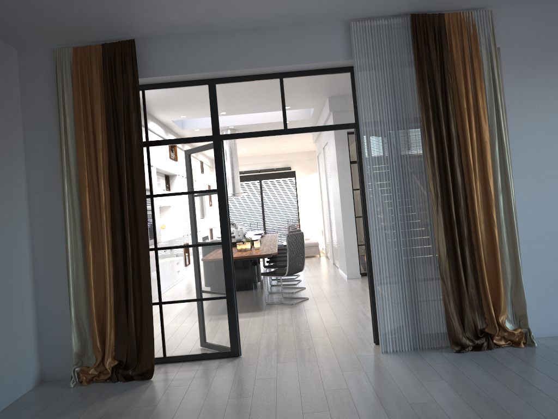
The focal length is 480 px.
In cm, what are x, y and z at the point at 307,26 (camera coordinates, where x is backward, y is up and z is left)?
(-451, 159, -26)

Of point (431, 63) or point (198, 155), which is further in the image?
point (198, 155)

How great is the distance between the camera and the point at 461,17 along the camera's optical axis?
4.45 m

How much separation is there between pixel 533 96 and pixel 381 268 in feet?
7.01

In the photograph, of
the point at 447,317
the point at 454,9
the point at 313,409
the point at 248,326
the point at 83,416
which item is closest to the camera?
the point at 313,409

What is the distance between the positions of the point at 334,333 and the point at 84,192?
291cm

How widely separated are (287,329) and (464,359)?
2104mm

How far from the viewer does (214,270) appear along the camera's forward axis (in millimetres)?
4671

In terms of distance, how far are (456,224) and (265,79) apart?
88.1 inches

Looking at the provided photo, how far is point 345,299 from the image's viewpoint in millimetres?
6988

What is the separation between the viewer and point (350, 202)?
8.86m

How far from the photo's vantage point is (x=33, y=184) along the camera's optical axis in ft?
14.7

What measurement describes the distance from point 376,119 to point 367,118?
0.08 m

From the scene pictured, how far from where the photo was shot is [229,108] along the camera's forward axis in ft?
15.5

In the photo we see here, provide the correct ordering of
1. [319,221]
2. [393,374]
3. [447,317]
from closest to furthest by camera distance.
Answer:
[393,374], [447,317], [319,221]

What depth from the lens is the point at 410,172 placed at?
4442mm

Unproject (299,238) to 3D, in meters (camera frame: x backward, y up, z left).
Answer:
(-7.20, -0.62, -0.30)

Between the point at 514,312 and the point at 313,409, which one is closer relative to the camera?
the point at 313,409

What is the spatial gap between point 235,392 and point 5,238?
7.54 feet

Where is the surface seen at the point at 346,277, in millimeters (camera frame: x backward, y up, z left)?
(-8830, -1481, -1240)

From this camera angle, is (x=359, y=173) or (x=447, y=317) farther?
(x=359, y=173)

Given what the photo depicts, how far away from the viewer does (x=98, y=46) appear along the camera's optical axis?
4.46 m

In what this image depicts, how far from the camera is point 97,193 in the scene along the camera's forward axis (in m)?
4.39
